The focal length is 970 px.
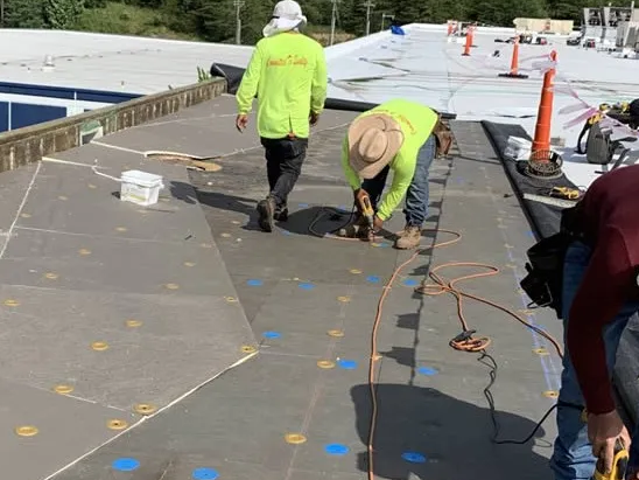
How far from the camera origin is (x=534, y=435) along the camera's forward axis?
3.71m

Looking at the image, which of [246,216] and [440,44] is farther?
[440,44]

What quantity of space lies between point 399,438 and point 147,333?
141 centimetres

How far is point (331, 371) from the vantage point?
424 centimetres

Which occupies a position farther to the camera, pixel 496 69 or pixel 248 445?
pixel 496 69

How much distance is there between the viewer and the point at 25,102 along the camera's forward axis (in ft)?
76.4

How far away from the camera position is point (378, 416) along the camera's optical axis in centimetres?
380

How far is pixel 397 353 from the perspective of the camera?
4511mm

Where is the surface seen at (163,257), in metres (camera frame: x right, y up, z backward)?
(-0.94, -0.11, -5.76)

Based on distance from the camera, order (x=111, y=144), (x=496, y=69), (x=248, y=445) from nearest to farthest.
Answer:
(x=248, y=445), (x=111, y=144), (x=496, y=69)

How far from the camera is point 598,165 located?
34.8ft

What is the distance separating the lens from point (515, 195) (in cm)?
857

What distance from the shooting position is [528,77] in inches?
807

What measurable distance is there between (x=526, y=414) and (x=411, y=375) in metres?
0.55

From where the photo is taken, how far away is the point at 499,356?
4.54 meters

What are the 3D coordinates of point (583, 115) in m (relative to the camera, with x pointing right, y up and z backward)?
(1.39, 0.66, -5.24)

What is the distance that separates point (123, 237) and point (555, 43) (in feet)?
101

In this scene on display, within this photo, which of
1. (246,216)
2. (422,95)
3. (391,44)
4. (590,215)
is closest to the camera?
(590,215)

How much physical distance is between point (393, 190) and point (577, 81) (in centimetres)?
1504

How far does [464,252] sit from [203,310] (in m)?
2.20

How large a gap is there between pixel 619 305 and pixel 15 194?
17.1 feet

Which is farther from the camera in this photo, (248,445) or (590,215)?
(248,445)

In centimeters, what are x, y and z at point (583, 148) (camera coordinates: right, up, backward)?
(304, 105, -1147)
